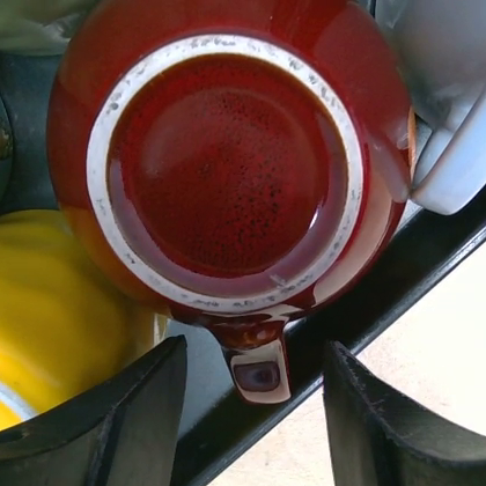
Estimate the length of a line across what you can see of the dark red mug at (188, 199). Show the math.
Actual size ≈ 8.2 cm
Edge pixels: (58, 199), (405, 199)
Size in the image = 405 - 58 = 347 px
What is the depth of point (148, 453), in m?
0.102
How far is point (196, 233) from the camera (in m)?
0.092
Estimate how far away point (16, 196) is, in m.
0.167
